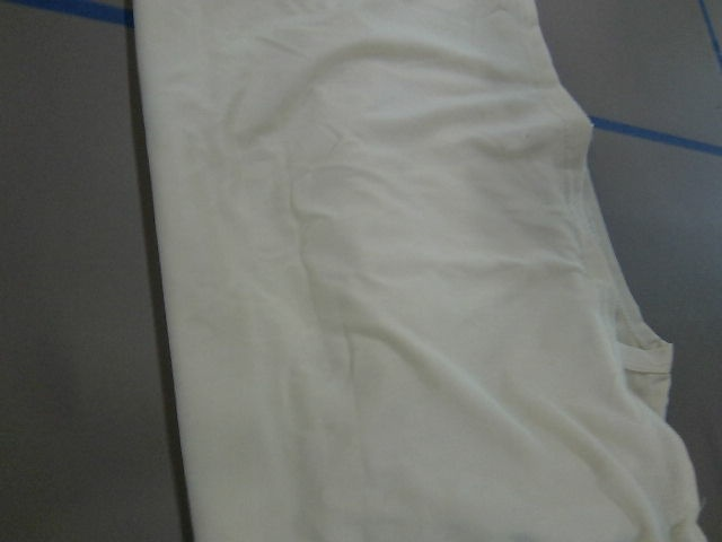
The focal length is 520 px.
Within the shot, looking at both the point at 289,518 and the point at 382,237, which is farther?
the point at 382,237

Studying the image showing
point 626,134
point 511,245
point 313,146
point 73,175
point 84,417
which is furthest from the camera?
point 626,134

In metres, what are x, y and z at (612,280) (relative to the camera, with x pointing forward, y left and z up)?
(0.359, -0.172, -0.004)

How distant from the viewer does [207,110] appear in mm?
256

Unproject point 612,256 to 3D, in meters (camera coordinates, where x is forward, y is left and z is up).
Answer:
(0.367, -0.175, 0.012)

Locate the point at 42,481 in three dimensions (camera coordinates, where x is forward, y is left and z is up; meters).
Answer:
(0.191, 0.117, -0.076)

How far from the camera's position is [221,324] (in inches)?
9.18

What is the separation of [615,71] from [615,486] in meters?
0.33

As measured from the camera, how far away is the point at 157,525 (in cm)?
20.4

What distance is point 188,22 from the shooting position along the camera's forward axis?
265 millimetres

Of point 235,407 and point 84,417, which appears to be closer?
point 84,417

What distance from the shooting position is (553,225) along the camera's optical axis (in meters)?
0.34

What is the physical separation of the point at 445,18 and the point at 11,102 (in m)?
0.26

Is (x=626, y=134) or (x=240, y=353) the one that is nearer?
(x=240, y=353)

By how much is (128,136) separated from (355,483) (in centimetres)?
18.8

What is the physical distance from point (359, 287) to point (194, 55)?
0.462 ft

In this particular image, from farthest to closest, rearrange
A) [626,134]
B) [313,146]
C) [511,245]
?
[626,134] → [511,245] → [313,146]

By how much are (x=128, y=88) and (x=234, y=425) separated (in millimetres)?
161

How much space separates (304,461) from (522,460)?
0.414ft

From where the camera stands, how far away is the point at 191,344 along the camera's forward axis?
0.23 metres

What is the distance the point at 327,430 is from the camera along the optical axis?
9.37 inches

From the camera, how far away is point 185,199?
0.24 meters

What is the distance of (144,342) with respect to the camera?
0.22 metres
